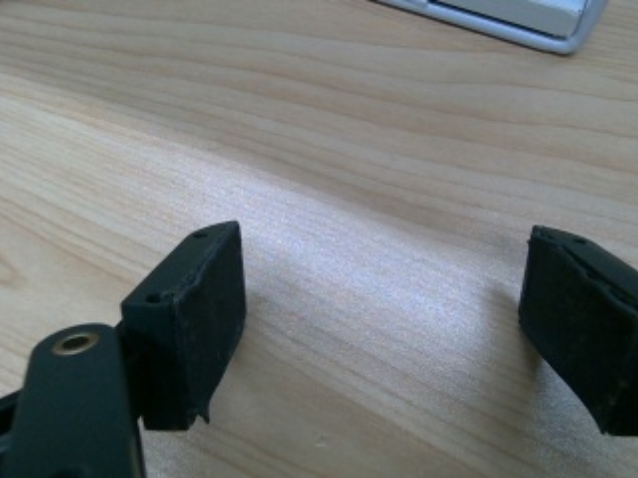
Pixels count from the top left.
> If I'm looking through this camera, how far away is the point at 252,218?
11.9 centimeters
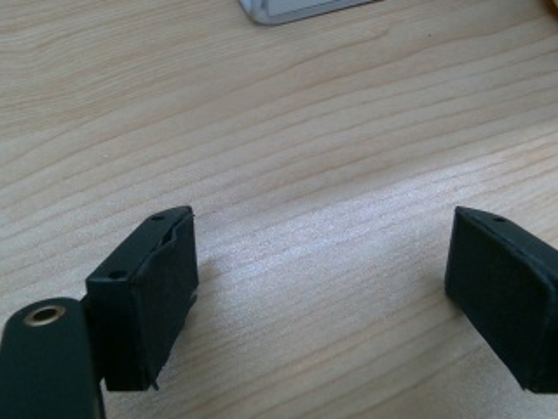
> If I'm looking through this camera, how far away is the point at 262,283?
10.5 centimeters
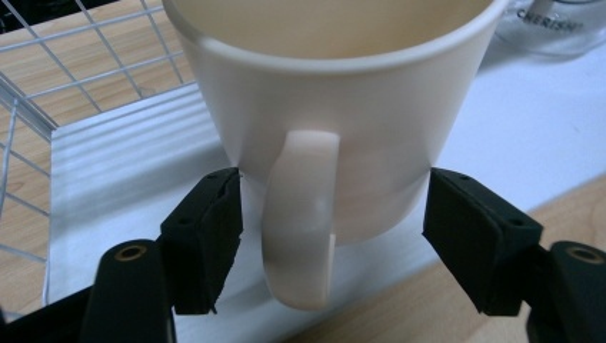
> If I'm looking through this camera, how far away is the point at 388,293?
13.3 centimeters
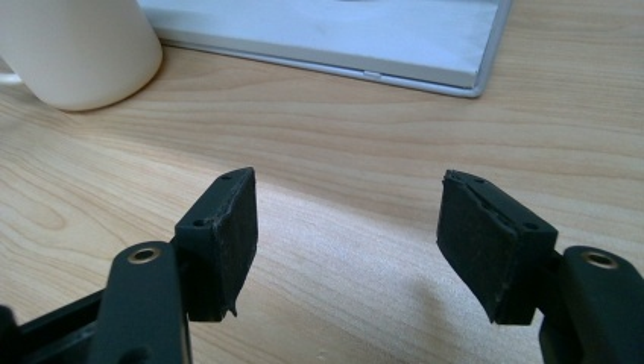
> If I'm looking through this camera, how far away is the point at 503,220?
7.2 centimeters
